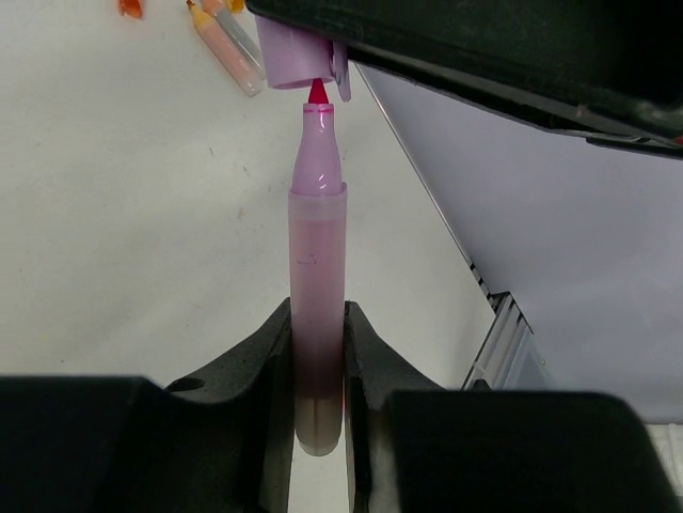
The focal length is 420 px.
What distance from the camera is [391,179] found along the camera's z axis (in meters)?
0.56

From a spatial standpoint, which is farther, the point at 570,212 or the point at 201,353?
the point at 570,212

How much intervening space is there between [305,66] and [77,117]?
301mm

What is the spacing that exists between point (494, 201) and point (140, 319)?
1.707 feet

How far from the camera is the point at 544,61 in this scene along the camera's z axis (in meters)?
0.07

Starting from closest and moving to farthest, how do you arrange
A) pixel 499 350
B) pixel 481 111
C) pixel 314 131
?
pixel 314 131 → pixel 481 111 → pixel 499 350

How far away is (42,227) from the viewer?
0.28 meters

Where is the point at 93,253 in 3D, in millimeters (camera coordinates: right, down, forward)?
(-176, -4, 296)

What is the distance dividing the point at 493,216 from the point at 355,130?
263 millimetres

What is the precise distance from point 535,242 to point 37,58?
2.057 feet

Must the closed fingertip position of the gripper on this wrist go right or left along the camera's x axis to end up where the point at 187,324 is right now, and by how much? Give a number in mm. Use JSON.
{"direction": "left", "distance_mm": 114}

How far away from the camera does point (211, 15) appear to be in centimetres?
41.3

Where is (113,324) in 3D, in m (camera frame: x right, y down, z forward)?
(-0.160, 0.046, 0.293)

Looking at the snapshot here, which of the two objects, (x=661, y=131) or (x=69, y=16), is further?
(x=69, y=16)

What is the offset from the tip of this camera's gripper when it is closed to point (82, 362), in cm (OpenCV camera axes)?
(-16.5, 5.1, 12.5)

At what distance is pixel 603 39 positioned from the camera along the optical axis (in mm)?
69

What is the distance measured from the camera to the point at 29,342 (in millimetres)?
258

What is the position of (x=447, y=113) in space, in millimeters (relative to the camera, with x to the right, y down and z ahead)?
(156, -210, 603)

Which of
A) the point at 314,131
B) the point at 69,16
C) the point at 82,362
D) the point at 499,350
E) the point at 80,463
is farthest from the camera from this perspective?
the point at 499,350

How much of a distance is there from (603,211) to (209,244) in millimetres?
512

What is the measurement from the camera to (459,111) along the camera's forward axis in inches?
23.36

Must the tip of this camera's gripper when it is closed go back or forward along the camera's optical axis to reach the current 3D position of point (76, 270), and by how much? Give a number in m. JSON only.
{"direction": "forward", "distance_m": 0.136}

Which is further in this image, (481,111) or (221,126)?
(481,111)

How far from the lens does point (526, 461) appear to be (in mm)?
31

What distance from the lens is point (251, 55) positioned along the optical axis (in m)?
0.43

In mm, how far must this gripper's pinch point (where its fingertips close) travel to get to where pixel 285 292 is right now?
256
